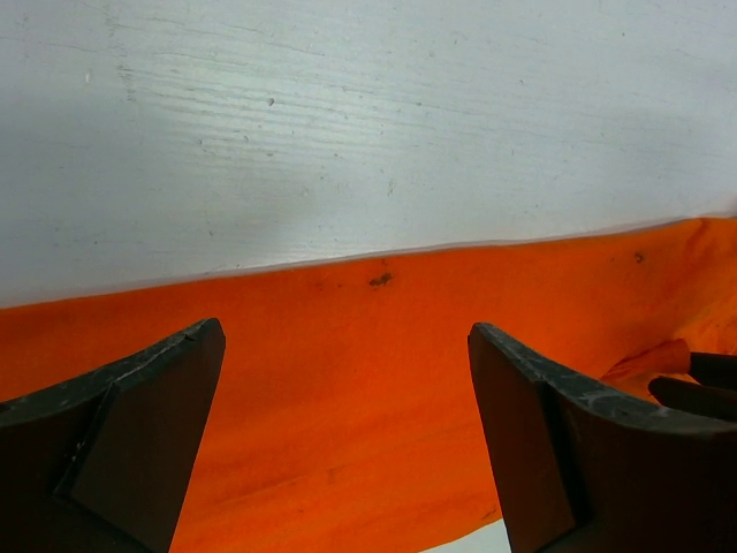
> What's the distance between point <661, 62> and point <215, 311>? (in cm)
approximately 30.0 centimetres
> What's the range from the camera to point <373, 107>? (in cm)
approximately 20.8 centimetres
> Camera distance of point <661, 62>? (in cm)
approximately 27.6 centimetres
